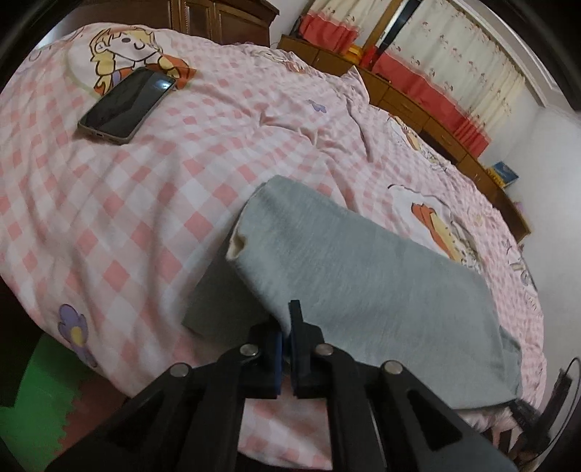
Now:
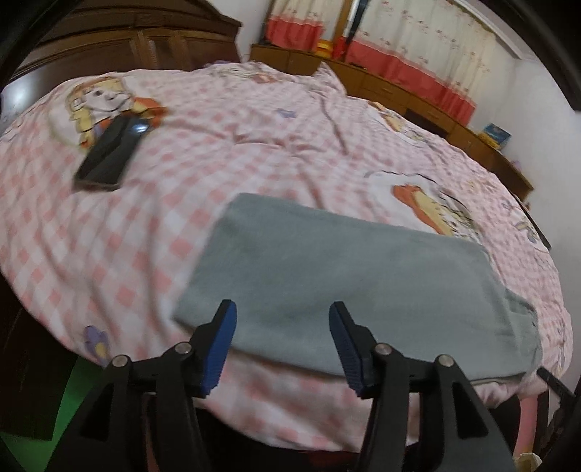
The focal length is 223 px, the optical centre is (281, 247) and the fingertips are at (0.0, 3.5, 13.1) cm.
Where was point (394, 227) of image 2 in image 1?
[420, 246]
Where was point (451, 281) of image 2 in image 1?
[461, 310]
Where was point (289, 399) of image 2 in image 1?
[300, 419]
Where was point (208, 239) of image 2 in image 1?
[232, 220]
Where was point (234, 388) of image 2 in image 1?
[247, 407]
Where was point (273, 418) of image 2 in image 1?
[277, 437]
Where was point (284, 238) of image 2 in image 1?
[321, 237]
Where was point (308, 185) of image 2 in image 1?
[339, 184]
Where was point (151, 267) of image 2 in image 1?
[156, 244]
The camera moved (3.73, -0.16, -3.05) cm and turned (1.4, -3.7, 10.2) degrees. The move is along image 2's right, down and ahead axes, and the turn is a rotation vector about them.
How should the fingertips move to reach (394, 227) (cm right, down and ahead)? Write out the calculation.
Match in image 1: (420, 246)
Lens distortion: too large to triangulate
Estimated depth ≈ 24.0 cm
Right of the camera ≈ 13.5 cm
Down from the camera ≈ -2.4 cm
From the fingertips = (right, down, depth) − fingertips = (13.5, -2.4, 24.0) − (0.0, 3.5, 13.1) = (13.5, -5.9, 10.9) cm
Is that point where the fingertips would close? no
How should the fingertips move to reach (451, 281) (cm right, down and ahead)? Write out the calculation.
Match in image 1: (461, 310)
Lens distortion: too large to triangulate
Estimated depth ≈ 21.6 cm
Right of the camera ≈ 21.1 cm
Down from the camera ≈ 4.2 cm
From the fingertips = (right, down, depth) − fingertips = (21.1, 4.2, 21.6) − (0.0, 3.5, 13.1) = (21.1, 0.7, 8.5) cm
Is that point where the fingertips would close? no
